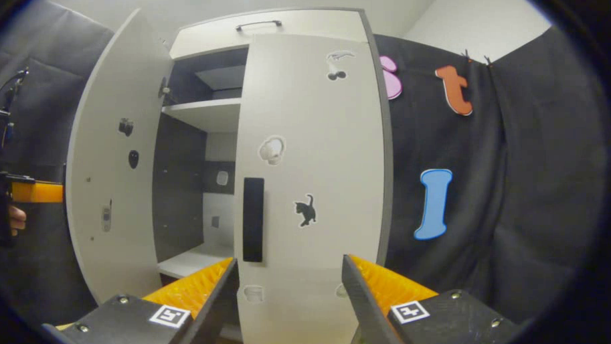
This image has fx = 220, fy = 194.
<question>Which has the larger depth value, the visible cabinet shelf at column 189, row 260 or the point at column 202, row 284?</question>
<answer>visible cabinet shelf at column 189, row 260</answer>
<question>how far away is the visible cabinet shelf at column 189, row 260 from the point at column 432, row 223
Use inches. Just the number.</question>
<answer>33.6</answer>
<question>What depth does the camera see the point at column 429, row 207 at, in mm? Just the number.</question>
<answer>719</answer>
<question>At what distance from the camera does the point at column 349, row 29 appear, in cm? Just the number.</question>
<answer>39.3</answer>
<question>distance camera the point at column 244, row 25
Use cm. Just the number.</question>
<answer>40.5</answer>
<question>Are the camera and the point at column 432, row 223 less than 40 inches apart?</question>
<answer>Yes.</answer>
